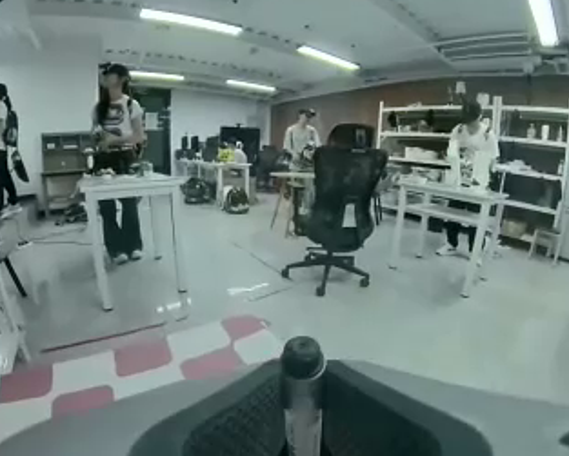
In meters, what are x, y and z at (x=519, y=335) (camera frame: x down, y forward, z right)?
(0.675, 1.320, 1.461)

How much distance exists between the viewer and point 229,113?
19.387ft

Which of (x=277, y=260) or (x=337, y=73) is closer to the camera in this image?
(x=277, y=260)

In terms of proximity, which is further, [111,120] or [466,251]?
[466,251]

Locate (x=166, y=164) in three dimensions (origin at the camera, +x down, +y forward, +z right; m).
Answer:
(-1.436, 5.866, -2.668)

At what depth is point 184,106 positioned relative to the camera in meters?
5.525

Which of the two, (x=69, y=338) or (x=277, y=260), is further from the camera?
(x=277, y=260)

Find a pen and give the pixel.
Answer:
(302, 409)

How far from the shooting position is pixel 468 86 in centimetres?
351.7

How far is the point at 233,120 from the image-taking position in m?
5.967

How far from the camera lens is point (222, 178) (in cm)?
447.1

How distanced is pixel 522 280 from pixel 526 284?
3.79 inches

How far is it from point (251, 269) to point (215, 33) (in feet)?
12.392

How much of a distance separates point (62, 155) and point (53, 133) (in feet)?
1.203

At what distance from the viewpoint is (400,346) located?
132.2 centimetres

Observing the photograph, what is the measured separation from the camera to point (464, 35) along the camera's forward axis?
2909 millimetres

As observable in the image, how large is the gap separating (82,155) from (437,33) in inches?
218.57

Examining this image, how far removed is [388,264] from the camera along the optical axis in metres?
2.407
